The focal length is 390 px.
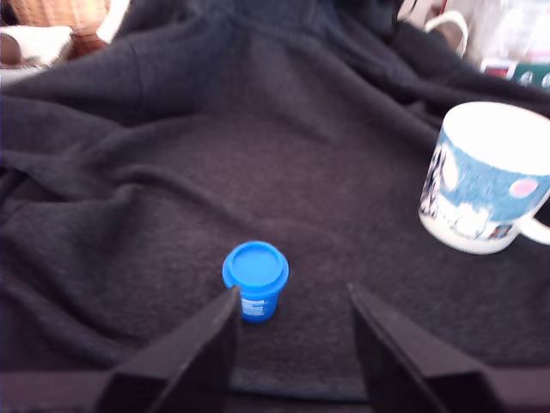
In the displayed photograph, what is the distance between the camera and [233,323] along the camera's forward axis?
0.119m

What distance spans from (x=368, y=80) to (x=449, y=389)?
0.375 meters

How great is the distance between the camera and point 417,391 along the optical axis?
80 mm

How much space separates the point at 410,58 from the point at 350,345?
30.8cm

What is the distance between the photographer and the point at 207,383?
9.8cm

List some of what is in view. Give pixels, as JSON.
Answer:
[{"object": "blue coffee capsule", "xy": [256, 278]}, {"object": "black blanket", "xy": [258, 154]}, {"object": "blue coffee cup", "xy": [482, 181]}]

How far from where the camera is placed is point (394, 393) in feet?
0.306

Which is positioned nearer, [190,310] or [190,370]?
[190,370]

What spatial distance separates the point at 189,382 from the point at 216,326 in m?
0.019

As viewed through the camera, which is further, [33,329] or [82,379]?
[33,329]

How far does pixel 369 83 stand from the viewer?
40.2 cm

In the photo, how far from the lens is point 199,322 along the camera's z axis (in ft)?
0.336

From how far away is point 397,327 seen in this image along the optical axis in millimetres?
97

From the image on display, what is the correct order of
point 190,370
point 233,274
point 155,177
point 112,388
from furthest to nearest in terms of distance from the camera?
point 155,177 > point 233,274 > point 190,370 > point 112,388

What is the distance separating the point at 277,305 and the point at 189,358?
0.171m

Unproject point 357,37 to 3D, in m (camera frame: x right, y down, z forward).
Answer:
(0.083, -0.175, 0.408)

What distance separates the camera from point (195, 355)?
0.291 ft

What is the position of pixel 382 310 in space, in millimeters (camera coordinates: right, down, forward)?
(29, 29, 108)
